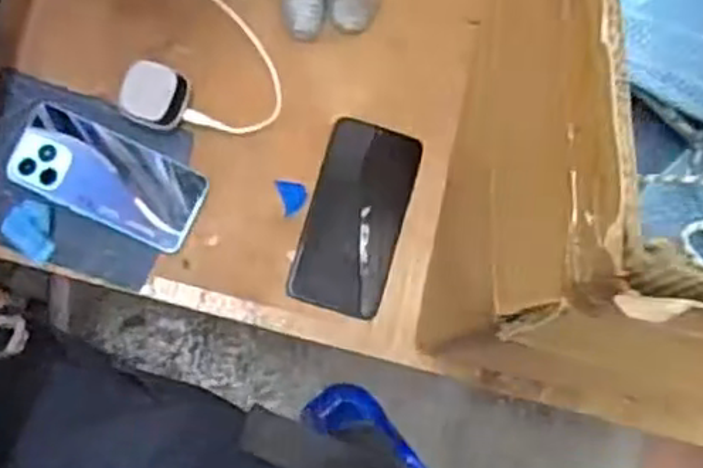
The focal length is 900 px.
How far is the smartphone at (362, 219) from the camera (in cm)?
84.0
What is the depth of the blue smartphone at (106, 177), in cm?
80.8
